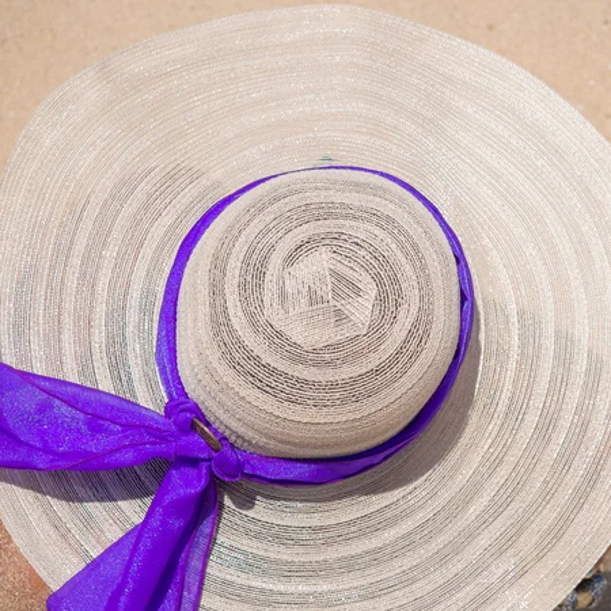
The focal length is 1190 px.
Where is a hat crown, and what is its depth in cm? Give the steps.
Pixel: (319, 315)
Edge pixels: (227, 435), (409, 193)
Span in pixels = √((409 − 227)² + (435 − 193)²) = 303 px
True span ≈ 18.0 cm
Distance = focal length × true span / span in pixels = 1190 × 18.0 / 303 = 70.7 cm
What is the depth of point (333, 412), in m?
0.706
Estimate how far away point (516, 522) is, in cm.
80.9
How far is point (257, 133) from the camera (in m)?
0.832
